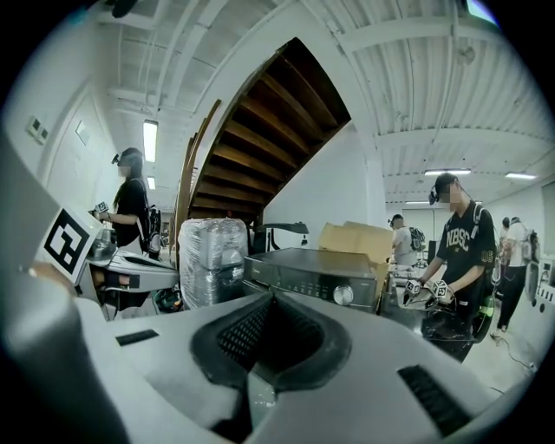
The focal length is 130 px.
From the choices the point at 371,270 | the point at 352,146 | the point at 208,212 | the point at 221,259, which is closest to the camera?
the point at 371,270

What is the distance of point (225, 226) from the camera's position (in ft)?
3.401

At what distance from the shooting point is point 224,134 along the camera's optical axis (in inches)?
42.71

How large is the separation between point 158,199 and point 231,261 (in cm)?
407.7

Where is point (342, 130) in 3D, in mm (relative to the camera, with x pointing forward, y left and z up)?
(1457, -883, 1324)

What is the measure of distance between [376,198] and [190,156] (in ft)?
8.845

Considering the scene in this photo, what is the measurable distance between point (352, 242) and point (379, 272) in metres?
0.290

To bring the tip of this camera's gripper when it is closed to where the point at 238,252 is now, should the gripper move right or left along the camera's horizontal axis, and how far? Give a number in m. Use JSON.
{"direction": "left", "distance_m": 0.344}

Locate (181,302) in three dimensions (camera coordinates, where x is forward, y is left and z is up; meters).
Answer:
(1.181, 1.098, -0.862)

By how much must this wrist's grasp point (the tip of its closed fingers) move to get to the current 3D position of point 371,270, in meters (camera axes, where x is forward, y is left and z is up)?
(0.315, -0.362, -0.110)

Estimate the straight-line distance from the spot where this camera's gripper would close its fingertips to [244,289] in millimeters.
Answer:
608

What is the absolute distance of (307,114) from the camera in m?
1.220

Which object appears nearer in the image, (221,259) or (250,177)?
(221,259)

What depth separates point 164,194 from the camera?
3.323m

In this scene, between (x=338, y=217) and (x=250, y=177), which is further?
(x=250, y=177)

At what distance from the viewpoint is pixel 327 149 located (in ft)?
5.225

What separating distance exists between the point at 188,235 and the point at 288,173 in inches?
62.99

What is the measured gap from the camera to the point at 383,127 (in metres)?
1.400

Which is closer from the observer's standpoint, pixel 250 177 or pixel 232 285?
pixel 232 285

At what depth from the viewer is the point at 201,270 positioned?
923 mm

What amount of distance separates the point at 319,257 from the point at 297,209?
1239mm

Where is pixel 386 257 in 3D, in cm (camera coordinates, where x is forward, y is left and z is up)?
(72.4, -73.0, -20.3)

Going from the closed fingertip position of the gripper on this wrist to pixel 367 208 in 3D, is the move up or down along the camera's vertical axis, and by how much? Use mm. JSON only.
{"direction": "up", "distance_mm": 263}

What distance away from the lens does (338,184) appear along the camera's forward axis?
1.512m

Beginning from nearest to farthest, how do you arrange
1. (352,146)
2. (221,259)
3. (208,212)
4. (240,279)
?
1. (221,259)
2. (240,279)
3. (352,146)
4. (208,212)

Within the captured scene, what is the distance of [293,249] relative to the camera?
0.987 m

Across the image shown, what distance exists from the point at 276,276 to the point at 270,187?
172.5 centimetres
